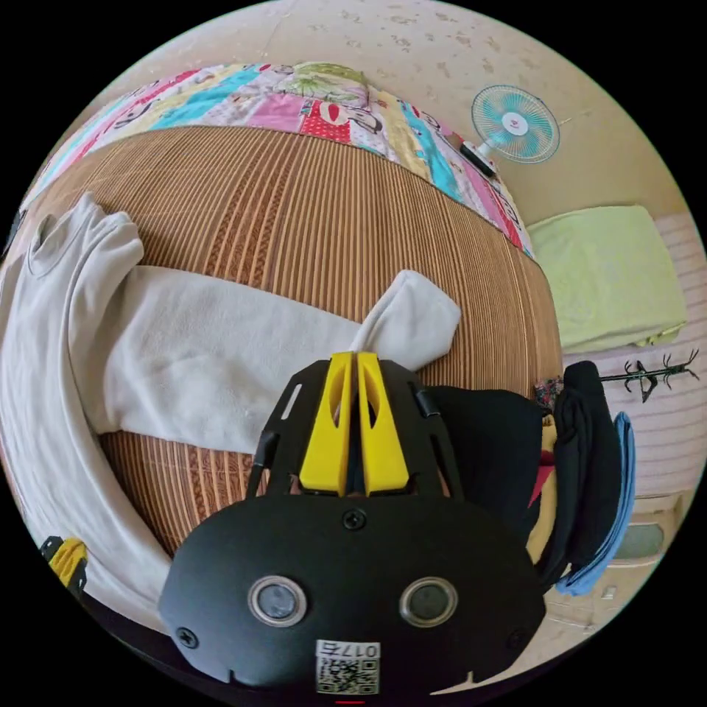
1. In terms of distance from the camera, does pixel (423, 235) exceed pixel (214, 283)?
Yes.
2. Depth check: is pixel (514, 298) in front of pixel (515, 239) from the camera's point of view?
Yes.
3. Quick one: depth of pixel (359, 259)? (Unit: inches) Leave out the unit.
10
